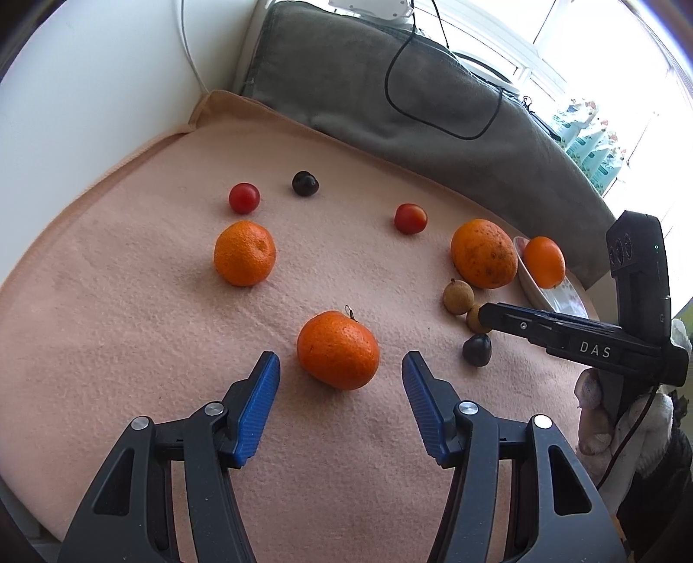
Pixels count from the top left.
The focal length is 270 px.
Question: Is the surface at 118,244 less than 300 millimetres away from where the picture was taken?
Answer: Yes.

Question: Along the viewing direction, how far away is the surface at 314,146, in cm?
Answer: I'd estimate 31.5 centimetres.

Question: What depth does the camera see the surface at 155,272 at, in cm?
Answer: About 13.1 centimetres from the camera.

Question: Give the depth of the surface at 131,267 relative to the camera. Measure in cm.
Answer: I'd say 12.5 centimetres.

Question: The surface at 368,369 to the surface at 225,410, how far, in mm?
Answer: Roughly 67 millimetres.

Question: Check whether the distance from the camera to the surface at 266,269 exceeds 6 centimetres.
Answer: Yes.

